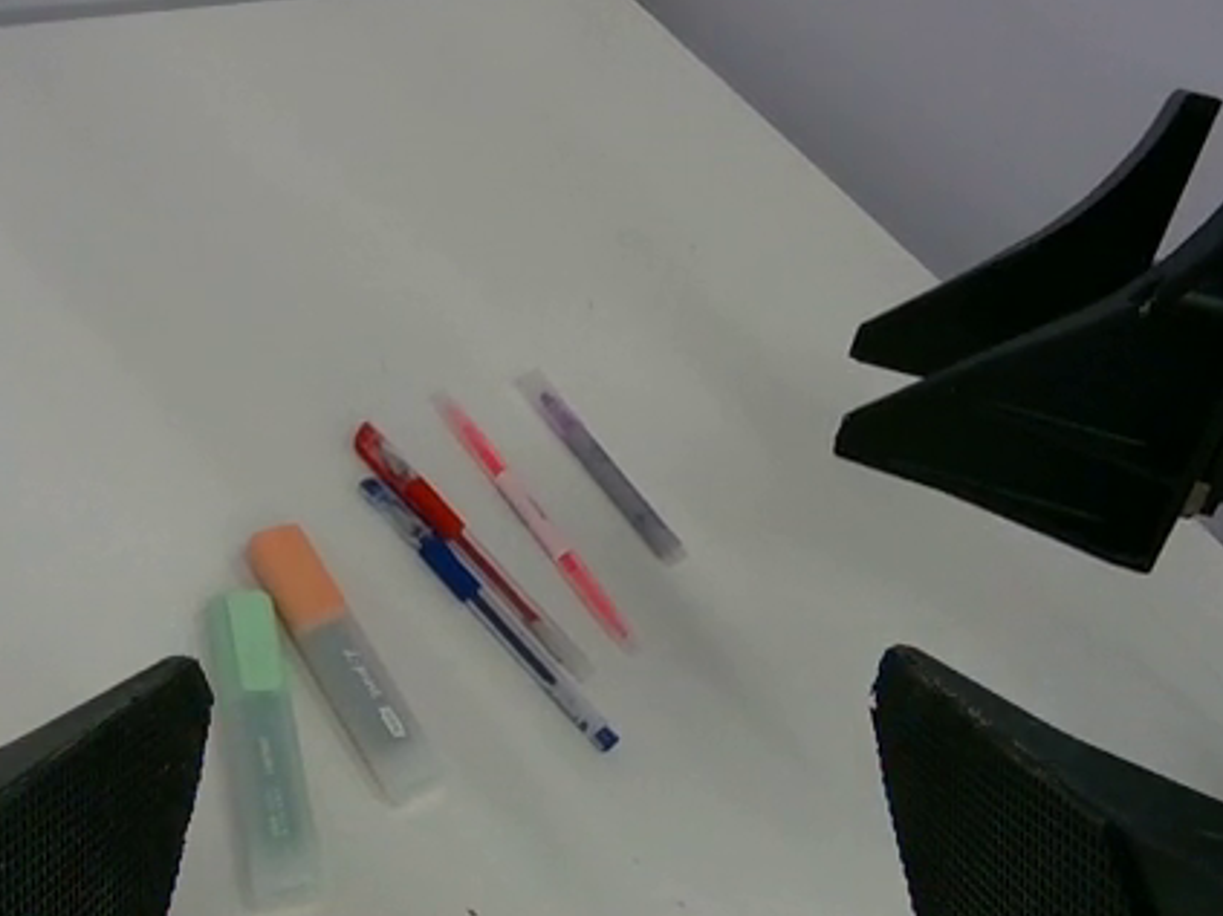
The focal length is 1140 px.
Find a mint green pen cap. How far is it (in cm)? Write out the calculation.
Position in the image: (270, 798)
Edges: (231, 592), (287, 905)
Apparent span = sqrt((287 - 231)^2 + (905 - 592)^2) = 318 px
Actual span: about 11.7 cm
Depth = focal length * actual span / apparent span = 1140 * 11.7 / 318 = 41.9 cm
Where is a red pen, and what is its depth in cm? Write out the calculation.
Position in the image: (385, 460)
Edges: (357, 431), (586, 672)
Apparent span = sqrt((586 - 357)^2 + (672 - 431)^2) = 332 px
Actual span: about 14.4 cm
Depth = focal length * actual span / apparent span = 1140 * 14.4 / 332 = 49.4 cm
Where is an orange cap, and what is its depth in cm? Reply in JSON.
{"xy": [281, 559], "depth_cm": 43.1}
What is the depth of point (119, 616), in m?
0.410
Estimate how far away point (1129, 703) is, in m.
0.589
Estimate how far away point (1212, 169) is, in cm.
70.1
